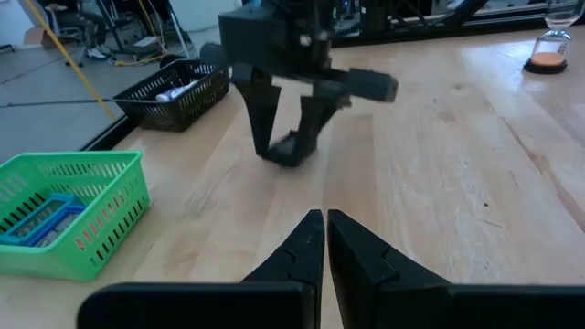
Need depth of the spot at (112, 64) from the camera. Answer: Maybe 3.682 metres.
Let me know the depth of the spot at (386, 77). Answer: Estimated at 0.213 metres.
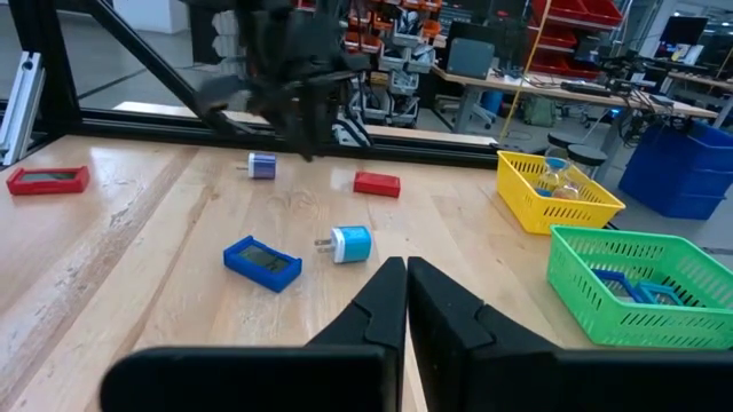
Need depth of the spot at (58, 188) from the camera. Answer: Maybe 0.391 metres.
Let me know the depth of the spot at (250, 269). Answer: Estimated at 0.319 metres.
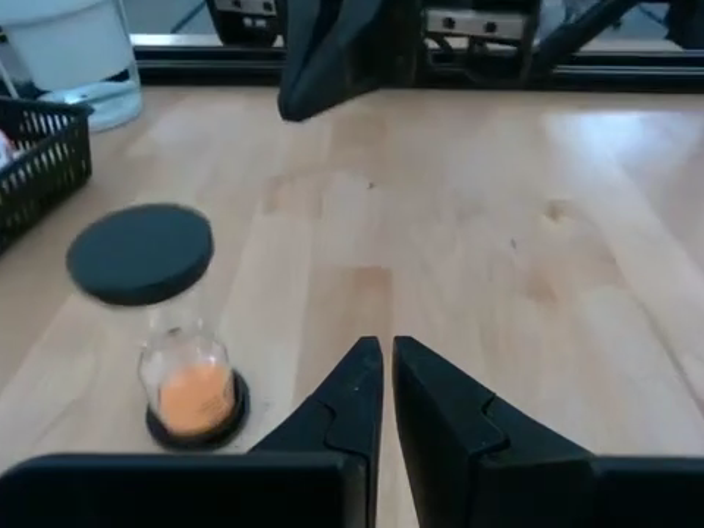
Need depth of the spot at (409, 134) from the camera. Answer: Maybe 0.421 metres.
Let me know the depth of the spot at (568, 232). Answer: Estimated at 0.320 metres.
